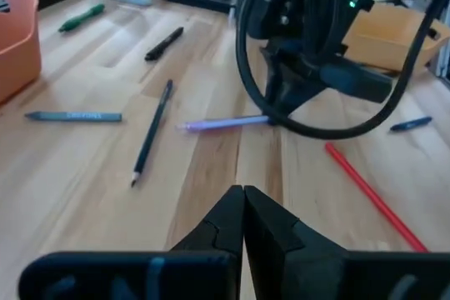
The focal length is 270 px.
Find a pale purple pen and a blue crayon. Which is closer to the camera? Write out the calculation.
Pale purple pen: at (219, 123), depth ~ 29.5 cm
Blue crayon: at (38, 116), depth ~ 25.9 cm
Compare the depths: 25.9 < 29.5
Closer to the camera: blue crayon
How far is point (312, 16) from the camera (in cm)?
22.6
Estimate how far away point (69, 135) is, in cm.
25.1
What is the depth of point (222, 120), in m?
0.299
